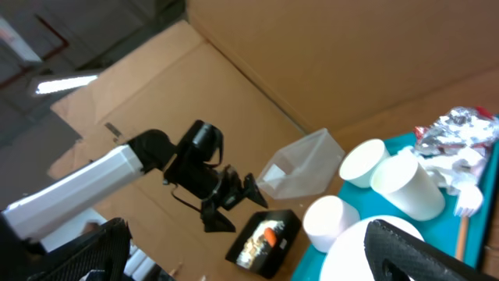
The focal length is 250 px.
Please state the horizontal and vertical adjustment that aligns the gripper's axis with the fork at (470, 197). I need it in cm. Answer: It's 29.7 cm right and 13.9 cm down in the gripper's frame.
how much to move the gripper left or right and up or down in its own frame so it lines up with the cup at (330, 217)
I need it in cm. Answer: The sideways and vertical offset from the gripper's axis to the cup at (330, 217) is 15.8 cm right and 26.9 cm down.
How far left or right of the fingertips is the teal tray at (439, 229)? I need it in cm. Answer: Looks like 26.9 cm right.
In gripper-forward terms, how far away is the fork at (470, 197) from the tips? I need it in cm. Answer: Roughly 20.3 cm.
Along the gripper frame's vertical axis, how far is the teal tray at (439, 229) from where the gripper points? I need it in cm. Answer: You'd move 19.1 cm down.
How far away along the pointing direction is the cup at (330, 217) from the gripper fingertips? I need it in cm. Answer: Something like 31.2 cm.
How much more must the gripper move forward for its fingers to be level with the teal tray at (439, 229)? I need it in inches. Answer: 7.8 in from the fingertips.
